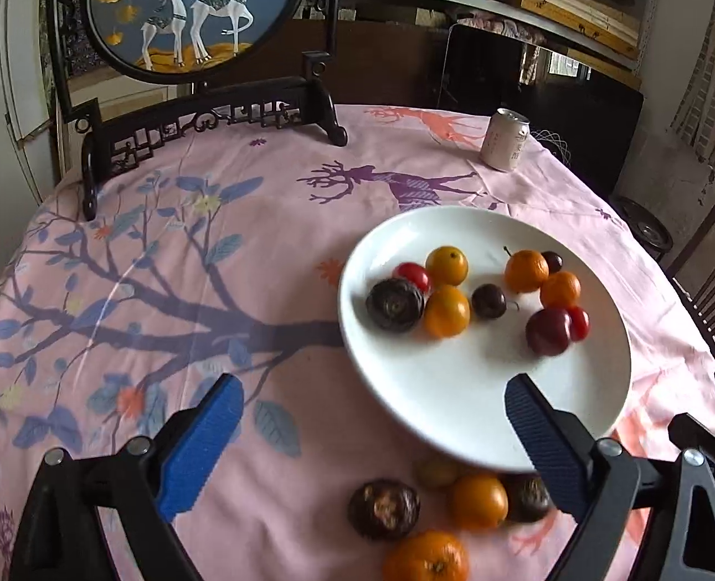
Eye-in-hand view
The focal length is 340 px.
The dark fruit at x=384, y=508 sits 157 millimetres from the camera.
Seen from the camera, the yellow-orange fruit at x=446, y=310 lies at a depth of 231 millimetres.
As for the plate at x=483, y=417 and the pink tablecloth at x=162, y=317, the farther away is the pink tablecloth.
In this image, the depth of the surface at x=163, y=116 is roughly 359 millimetres.
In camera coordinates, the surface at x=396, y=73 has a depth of 972 millimetres.
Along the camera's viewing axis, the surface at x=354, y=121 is 536 millimetres out.
